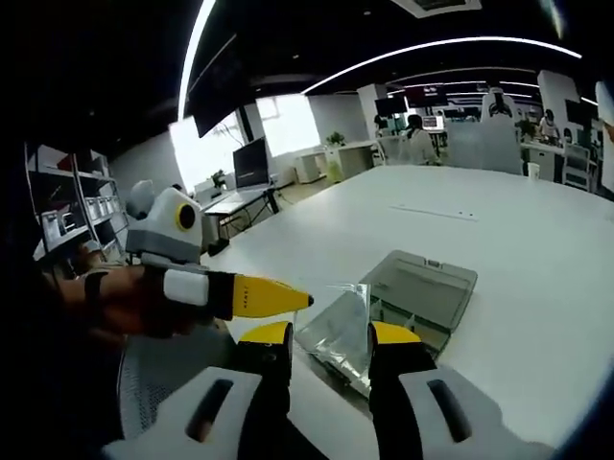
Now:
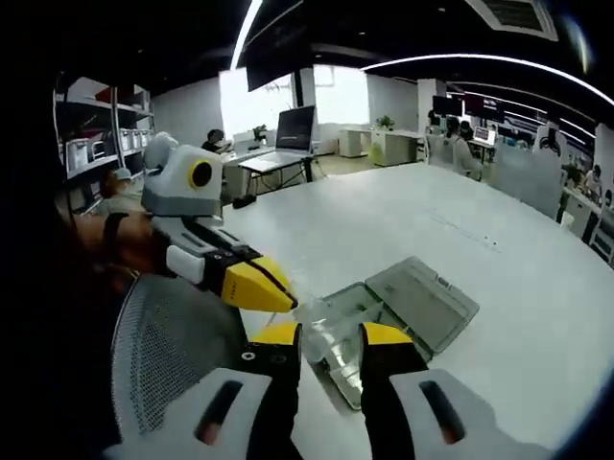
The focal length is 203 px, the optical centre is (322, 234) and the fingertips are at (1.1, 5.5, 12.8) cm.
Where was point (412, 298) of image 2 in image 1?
[407, 288]
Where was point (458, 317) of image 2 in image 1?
[459, 291]
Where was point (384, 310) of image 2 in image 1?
[384, 307]
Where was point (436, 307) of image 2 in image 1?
[433, 289]
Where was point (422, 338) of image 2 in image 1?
[432, 321]
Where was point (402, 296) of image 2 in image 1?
[397, 289]
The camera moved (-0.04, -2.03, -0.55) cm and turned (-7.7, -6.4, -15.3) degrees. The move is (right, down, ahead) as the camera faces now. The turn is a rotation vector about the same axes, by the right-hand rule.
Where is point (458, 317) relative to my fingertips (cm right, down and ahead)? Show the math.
Match in image 1: (459, 291)
Lens distortion: too large to triangulate
Depth by eye ≈ 23.3 cm
Right of the camera ≈ 20.0 cm
Down from the camera ≈ 12.4 cm
From the fingertips = (right, down, depth) - fingertips = (20.0, 12.4, 23.3) - (1.1, 5.5, 12.8) = (18.9, 6.9, 10.5) cm
Between the fingers? no
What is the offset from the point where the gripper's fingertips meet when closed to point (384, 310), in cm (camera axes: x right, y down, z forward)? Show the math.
Match in image 1: (384, 307)
Lens distortion: small
Corrected for the turn = (384, 307) rotated by (7.7, 6.4, 15.3) degrees = (388, 296)
Disparity in y = 296 - 310 = -14 px
Pixels from centre = 296 - 234 = 62 px
Depth = (focal length * move down - pixels from centre * move ahead) / disparity = (203 * (-2.03) - 62 * (-0.55)) / (-14) = (-412.09 - (-34.1)) / (-14) = -377.99 / (-14) = 27.0 cm
Right of the camera ≈ 8.9 cm
Down from the camera ≈ 11.0 cm
From the fingertips = (right, down, depth) - fingertips = (8.9, 11.0, 27.0) - (1.1, 5.5, 12.8) = (7.8, 5.5, 14.2) cm
Between the fingers? no
